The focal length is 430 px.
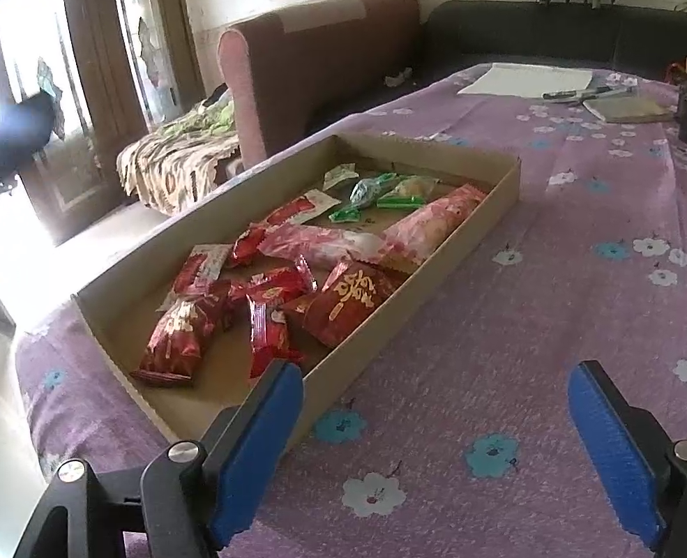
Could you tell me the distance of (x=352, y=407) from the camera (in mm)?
204

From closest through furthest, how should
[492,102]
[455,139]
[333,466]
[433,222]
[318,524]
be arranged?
[318,524], [333,466], [433,222], [455,139], [492,102]

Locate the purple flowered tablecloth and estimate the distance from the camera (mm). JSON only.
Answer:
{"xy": [561, 273], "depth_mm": 244}

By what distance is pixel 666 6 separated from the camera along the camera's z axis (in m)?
1.024

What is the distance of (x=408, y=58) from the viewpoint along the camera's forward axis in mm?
1697

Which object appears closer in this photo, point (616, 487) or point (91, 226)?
point (616, 487)

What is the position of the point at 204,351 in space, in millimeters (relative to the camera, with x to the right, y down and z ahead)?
(-86, 44, 252)

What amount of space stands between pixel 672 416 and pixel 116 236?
2.716m

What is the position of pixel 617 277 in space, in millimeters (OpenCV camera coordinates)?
(168, 2, 228)

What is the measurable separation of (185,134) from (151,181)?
0.326 metres

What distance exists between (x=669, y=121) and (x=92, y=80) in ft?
10.558

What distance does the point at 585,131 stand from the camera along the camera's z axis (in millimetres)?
414

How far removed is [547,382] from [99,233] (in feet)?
9.472

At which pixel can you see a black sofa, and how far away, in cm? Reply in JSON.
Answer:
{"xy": [596, 38], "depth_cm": 114.6}

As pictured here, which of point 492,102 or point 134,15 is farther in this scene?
point 134,15

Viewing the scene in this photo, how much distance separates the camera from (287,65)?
135.2 centimetres

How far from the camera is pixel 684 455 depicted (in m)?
0.056

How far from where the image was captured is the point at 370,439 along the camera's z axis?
0.188 metres

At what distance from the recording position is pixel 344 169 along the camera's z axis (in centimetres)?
38.7
